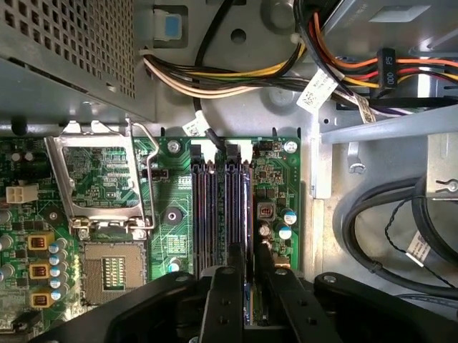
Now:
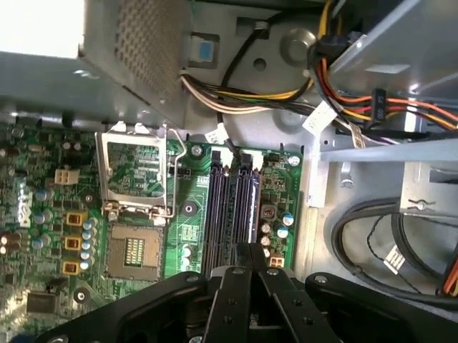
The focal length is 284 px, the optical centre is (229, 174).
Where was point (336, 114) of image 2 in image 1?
[336, 85]
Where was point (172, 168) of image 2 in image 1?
[145, 170]
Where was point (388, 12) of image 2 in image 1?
out of view
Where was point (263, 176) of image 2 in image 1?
[256, 168]
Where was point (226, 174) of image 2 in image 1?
[211, 171]
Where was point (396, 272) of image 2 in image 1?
[422, 264]
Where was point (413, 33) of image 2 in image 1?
out of view
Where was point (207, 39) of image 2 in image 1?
[172, 12]
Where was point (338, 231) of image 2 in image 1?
[350, 224]
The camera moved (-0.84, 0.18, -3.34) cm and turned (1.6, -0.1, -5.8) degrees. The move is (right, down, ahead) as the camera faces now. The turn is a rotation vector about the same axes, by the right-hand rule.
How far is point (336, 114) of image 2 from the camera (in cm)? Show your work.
Same point in image 1: (336, 85)
Lens distortion: small
With the camera's turn undone = (336, 85) rotated by (-1.6, 0.1, 5.8) degrees = (344, 105)
Disparity in y = 105 - 114 = -9 px, too small to triangulate
Depth by eye ~ 17.9 cm
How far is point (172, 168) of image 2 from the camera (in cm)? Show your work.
Same point in image 1: (145, 170)
Lens distortion: small
With the camera's turn undone = (145, 170) rotated by (-1.6, 0.1, 5.8) degrees = (146, 169)
Disparity in x = 146 - 172 = -26 px
Pixels from centre = 146 - 229 = -83 px
Depth = (focal length * move right - pixels from centre * move ahead) / disparity = (284 * (-0.84) - (-83) * (-3.34)) / (-26) = (-238.56 - 277.22) / (-26) = -515.78 / (-26) = 19.8 cm
